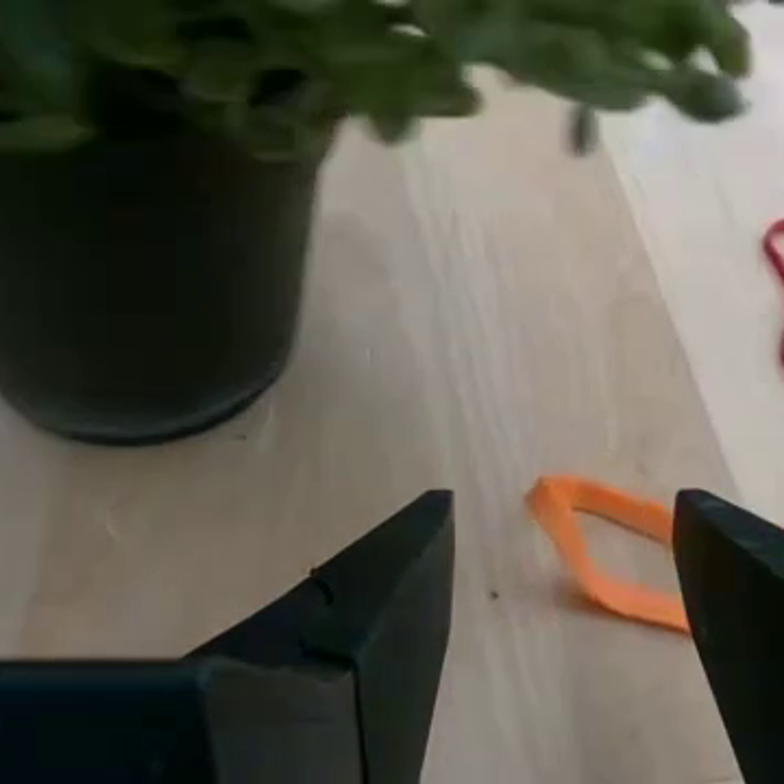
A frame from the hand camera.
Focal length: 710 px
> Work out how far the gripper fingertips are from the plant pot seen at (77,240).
78mm
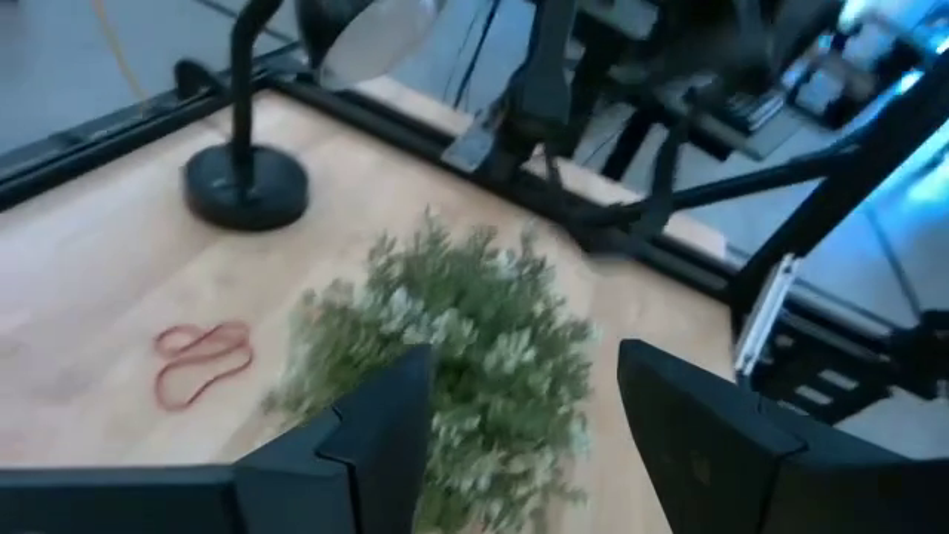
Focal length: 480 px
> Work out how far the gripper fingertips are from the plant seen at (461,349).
110mm
